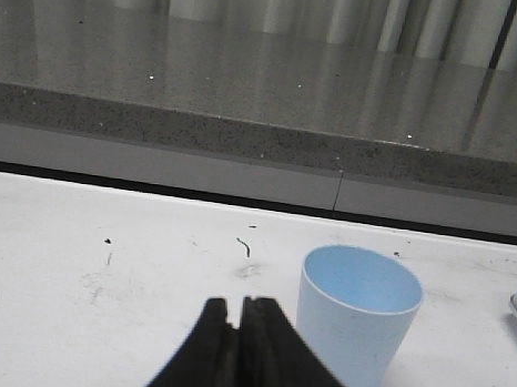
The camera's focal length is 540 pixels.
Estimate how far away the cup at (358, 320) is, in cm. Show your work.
Actual size ≈ 6.6 cm
Edges: (299, 291), (400, 341)
Apparent size = sqrt((400 - 299)^2 + (341 - 291)^2) = 113 px
Depth = focal length * actual size / apparent size = 540 * 6.6 / 113 = 31.5 cm
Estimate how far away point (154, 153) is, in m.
0.568
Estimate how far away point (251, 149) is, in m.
0.560
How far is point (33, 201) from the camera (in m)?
0.532
